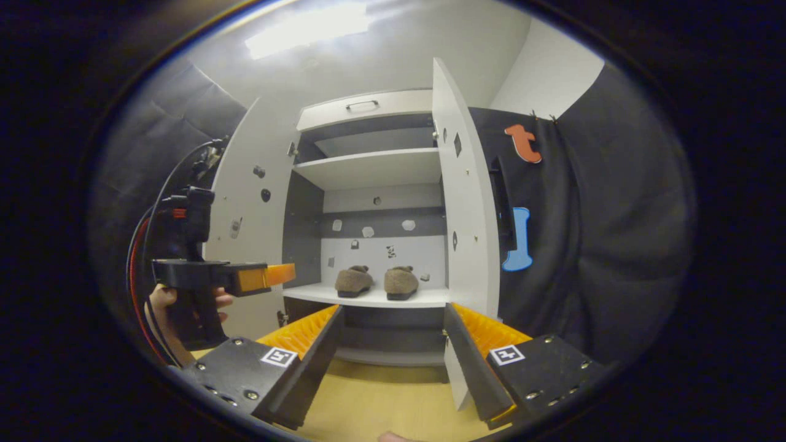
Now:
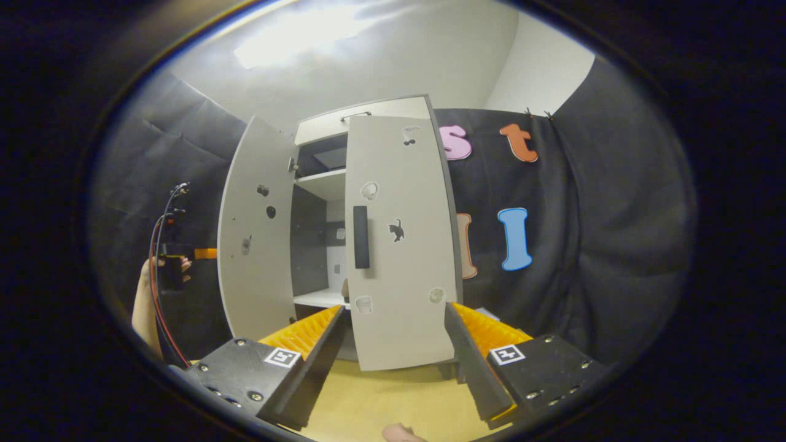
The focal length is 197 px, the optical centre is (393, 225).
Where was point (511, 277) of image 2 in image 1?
[511, 278]
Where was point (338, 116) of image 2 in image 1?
[344, 104]
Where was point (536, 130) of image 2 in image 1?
[540, 132]
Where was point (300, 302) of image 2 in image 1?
[290, 295]
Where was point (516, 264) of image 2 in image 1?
[516, 265]
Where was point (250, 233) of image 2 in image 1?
[241, 215]
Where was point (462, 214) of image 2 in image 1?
hidden
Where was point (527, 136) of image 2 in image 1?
[531, 138]
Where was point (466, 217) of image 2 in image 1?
hidden
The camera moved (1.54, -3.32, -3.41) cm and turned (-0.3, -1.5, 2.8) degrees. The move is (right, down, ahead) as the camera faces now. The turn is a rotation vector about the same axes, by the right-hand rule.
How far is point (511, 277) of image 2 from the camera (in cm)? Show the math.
Match in image 1: (511, 278)
Lens distortion: too large to triangulate
Depth ≈ 76.2 cm
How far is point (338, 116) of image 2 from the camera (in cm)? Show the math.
Match in image 1: (344, 104)
Lens distortion: too large to triangulate
Depth ≈ 61.9 cm
